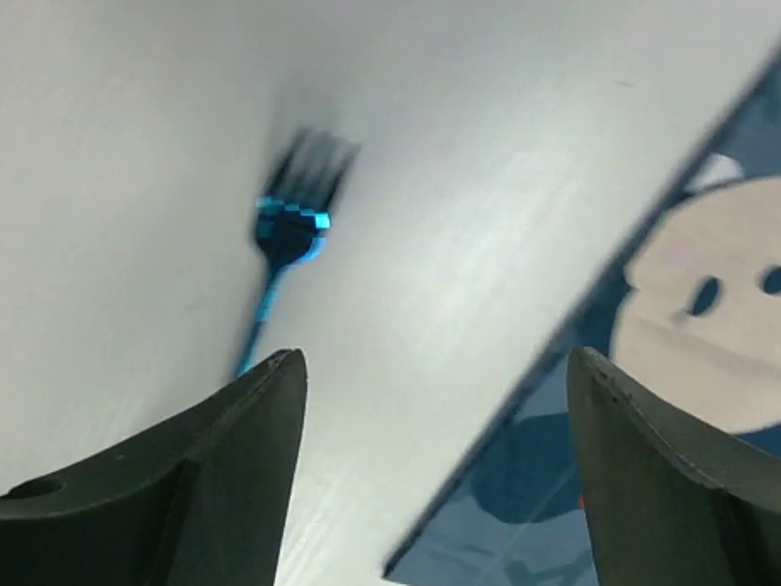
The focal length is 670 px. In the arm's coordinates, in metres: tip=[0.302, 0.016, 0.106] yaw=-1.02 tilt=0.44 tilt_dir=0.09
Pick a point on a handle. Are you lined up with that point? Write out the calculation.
Handle: at (275, 274)
Going straight down, the gripper lands at: (381, 213)
Error right in the picture ~ -0.038 m
Error up in the picture ~ -0.020 m
Picture right, in the arm's axes = (cos(yaw), sin(yaw)) = (cos(-1.02), sin(-1.02)) = (0.523, -0.852)
Picture up, in the arm's axes = (-sin(yaw), cos(yaw)) = (0.852, 0.523)
Move = error right * picture right + error up * picture up = -0.038 * (0.523, -0.852) + (-0.020) * (0.852, 0.523) = (-0.037, 0.022) m
New position = tip + move = (0.302, 0.016) + (-0.037, 0.022) = (0.265, 0.038) m
Length of the move = sqrt((-0.037)**2 + 0.022**2) = 0.043 m
Lined up (within 0.02 m)? 0.043 >= 0.02, so no
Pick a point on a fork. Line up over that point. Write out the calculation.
Fork: at (294, 206)
Going straight down, the gripper lands at: (381, 213)
Error right in the picture ~ -0.029 m
Error up in the picture ~ 0.005 m
Picture right, in the arm's axes = (cos(yaw), sin(yaw)) = (cos(-1.02), sin(-1.02)) = (0.523, -0.852)
Picture up, in the arm's axes = (-sin(yaw), cos(yaw)) = (0.852, 0.523)
Move = error right * picture right + error up * picture up = -0.029 * (0.523, -0.852) + 0.005 * (0.852, 0.523) = (-0.011, 0.027) m
New position = tip + move = (0.302, 0.016) + (-0.011, 0.027) = (0.291, 0.043) m
Length of the move = sqrt((-0.011)**2 + 0.027**2) = 0.029 m
Lined up before moving (within 0.02 m)? 0.029 >= 0.02, so no
